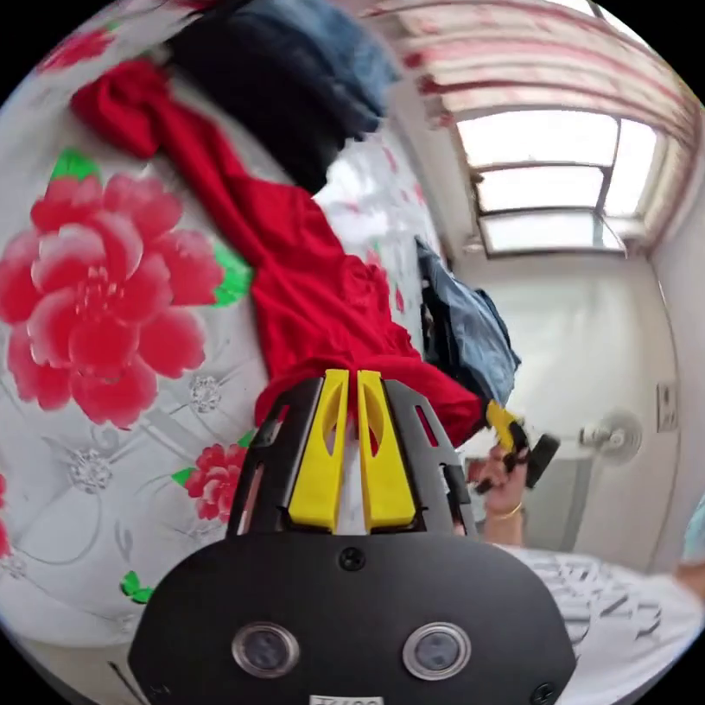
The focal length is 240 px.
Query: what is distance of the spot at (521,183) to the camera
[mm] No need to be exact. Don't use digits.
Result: One thousand six hundred fifteen millimetres
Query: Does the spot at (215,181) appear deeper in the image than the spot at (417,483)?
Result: Yep
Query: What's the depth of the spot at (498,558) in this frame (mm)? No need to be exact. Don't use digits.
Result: Thirty-nine millimetres
